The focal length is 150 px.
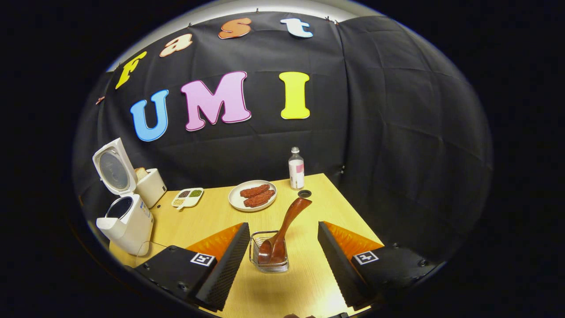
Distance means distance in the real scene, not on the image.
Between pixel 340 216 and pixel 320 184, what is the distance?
0.720ft

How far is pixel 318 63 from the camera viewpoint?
24.22 inches

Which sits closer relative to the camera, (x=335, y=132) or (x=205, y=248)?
(x=205, y=248)

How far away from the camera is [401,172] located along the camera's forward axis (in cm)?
53.2

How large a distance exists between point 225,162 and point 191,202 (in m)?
0.310

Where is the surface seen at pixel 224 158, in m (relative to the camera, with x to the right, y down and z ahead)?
(-0.313, -0.026, 0.712)

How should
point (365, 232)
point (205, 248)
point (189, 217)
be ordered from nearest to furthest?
point (205, 248) < point (365, 232) < point (189, 217)

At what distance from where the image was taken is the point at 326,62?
0.618 m

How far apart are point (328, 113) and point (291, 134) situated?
0.267 metres

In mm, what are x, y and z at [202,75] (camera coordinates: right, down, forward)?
(-416, -510, 502)

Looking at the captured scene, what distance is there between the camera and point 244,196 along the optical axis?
553 mm

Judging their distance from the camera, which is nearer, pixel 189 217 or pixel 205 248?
pixel 205 248

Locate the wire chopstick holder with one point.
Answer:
[268,258]

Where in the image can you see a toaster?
(150, 185)

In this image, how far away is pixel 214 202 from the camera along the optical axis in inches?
20.81

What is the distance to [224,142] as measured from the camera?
68.1 cm

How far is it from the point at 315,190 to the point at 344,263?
0.526 meters

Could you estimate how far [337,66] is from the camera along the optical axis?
25.19 inches

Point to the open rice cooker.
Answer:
(126, 219)

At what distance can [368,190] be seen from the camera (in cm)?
75.5

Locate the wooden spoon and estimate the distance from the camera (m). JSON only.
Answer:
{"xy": [294, 211], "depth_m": 0.253}
